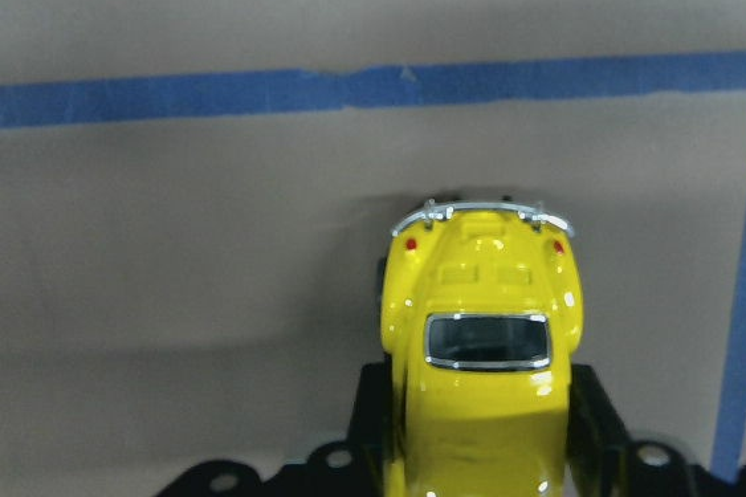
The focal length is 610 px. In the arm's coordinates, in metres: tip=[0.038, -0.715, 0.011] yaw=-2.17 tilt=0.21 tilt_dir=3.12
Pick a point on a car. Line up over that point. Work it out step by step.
Car: pixel (481, 308)
Spot straight below the gripper: (462, 359)
Error right in the image ≈ -0.002 m
Error up in the image ≈ 0.039 m
Image right, in the arm's axes = (cos(yaw), sin(yaw)) = (cos(-2.17), sin(-2.17)) = (-0.564, -0.826)
Image up, in the arm's axes = (-sin(yaw), cos(yaw)) = (0.826, -0.564)
Move = error right * image right + error up * image up = -0.002 * (-0.564, -0.826) + 0.039 * (0.826, -0.564) = (0.033, -0.020) m
Goal = tip + move = (0.038, -0.715) + (0.033, -0.020) = (0.071, -0.735) m
Distance to move = sqrt(0.033^2 + (-0.020)^2) = 0.039 m
Already lined up (within 0.02 m)? 0.039 >= 0.02, so no
